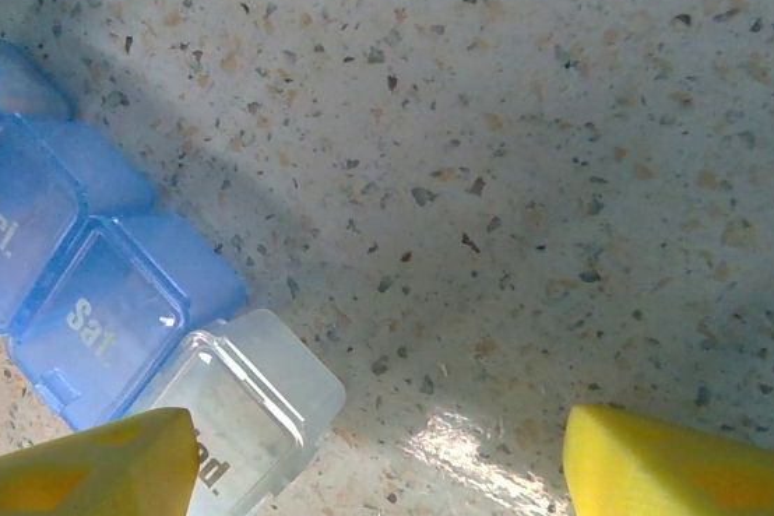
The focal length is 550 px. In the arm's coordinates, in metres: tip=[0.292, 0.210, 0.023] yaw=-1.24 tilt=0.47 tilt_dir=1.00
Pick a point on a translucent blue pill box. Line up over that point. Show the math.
Translucent blue pill box: at (140, 280)
Spot straight below the gripper: (400, 402)
Gap right in the picture ≈ -0.042 m
Gap up in the picture ≈ 0.026 m
Picture right, in the arm's axes = (cos(yaw), sin(yaw)) = (cos(-1.24), sin(-1.24)) = (0.325, -0.946)
Picture up, in the arm's axes = (-sin(yaw), cos(yaw)) = (0.946, 0.325)
Move = gap right × picture right + gap up × picture up = -0.042 × (0.325, -0.946) + 0.026 × (0.946, 0.325) = (0.011, 0.048) m
Target = tip + move = (0.292, 0.210) + (0.011, 0.048) = (0.303, 0.258) m
Distance to move = √(0.011² + 0.048²) = 0.049 m
Lined up before moving (within 0.02 m)? 0.049 ≥ 0.02, so no
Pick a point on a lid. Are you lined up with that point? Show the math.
Lid: at (261, 399)
Spot straight below the gripper: (400, 402)
Gap right in the picture ≈ -0.021 m
Gap up in the picture ≈ 0.005 m
Picture right, in the arm's axes = (cos(yaw), sin(yaw)) = (cos(-1.24), sin(-1.24)) = (0.325, -0.946)
Picture up, in the arm's axes = (-sin(yaw), cos(yaw)) = (0.946, 0.325)
Move = gap right × picture right + gap up × picture up = -0.021 × (0.325, -0.946) + 0.005 × (0.946, 0.325) = (-0.002, 0.021) m
Target = tip + move = (0.292, 0.210) + (-0.002, 0.021) = (0.290, 0.231) m
Distance to move = √((-0.002)² + 0.021²) = 0.021 m
Lined up (within 0.02 m)? 0.021 ≥ 0.02, so no
